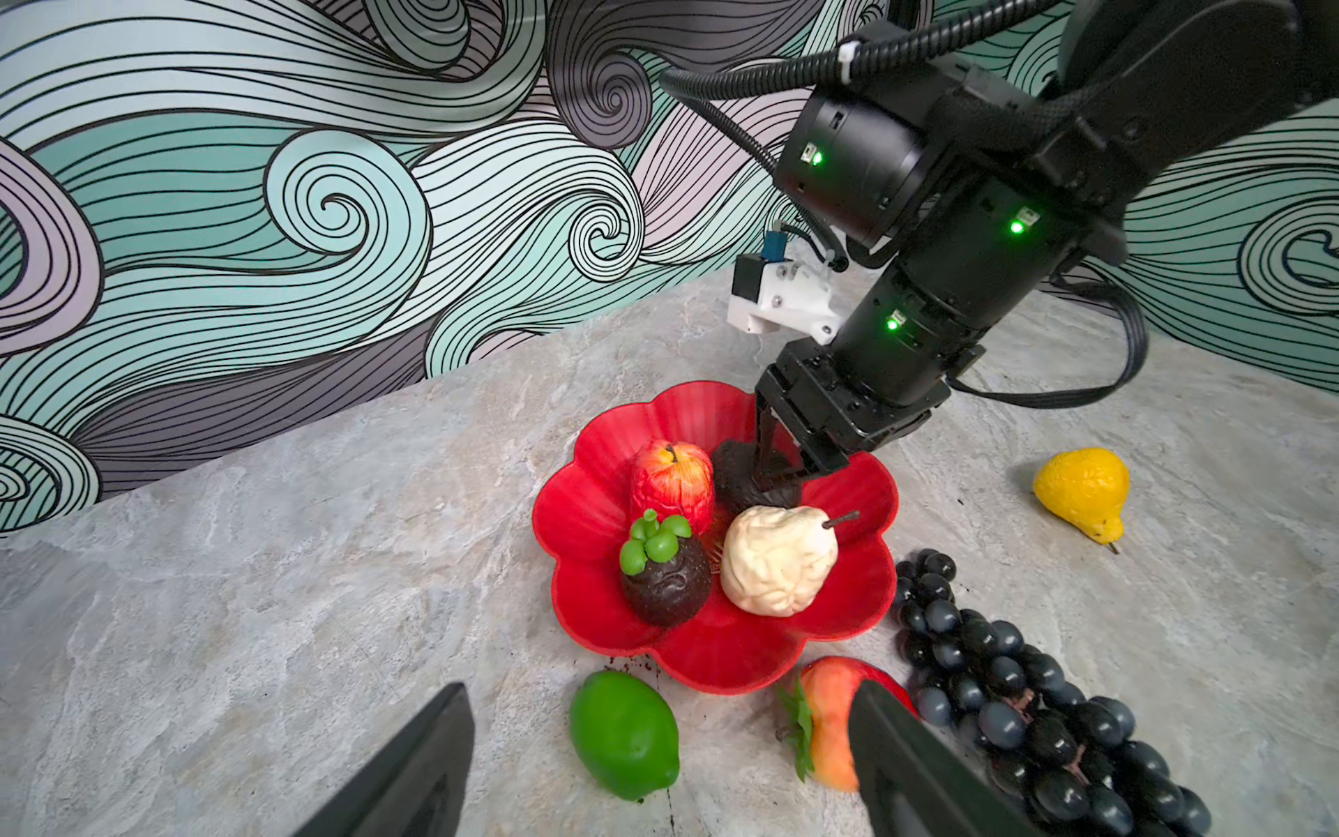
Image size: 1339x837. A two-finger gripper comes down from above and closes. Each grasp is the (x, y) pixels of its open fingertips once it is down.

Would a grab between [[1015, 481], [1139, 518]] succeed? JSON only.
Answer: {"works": true}

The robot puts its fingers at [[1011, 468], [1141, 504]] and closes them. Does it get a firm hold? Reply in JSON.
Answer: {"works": true}

